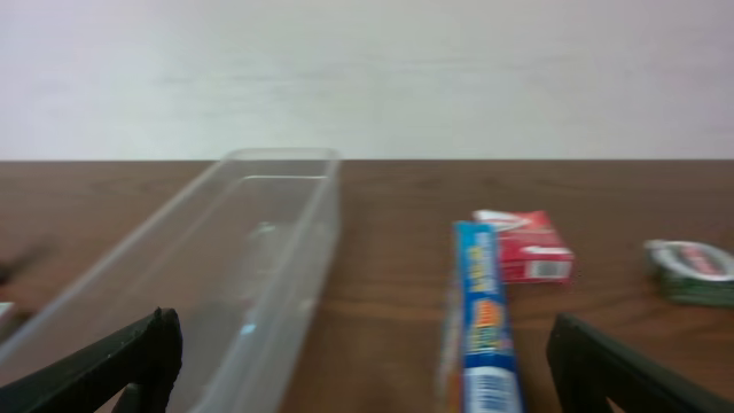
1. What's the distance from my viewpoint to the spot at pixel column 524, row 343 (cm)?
29.0 centimeters.
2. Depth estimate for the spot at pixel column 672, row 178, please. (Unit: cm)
50.9 centimeters.
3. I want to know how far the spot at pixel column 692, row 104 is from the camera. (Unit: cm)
51.3 centimeters.
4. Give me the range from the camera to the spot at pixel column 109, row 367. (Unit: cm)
7.1 centimeters.
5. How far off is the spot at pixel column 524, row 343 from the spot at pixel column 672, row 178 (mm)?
399 millimeters.
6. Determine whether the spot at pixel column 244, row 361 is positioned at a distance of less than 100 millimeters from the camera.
No.
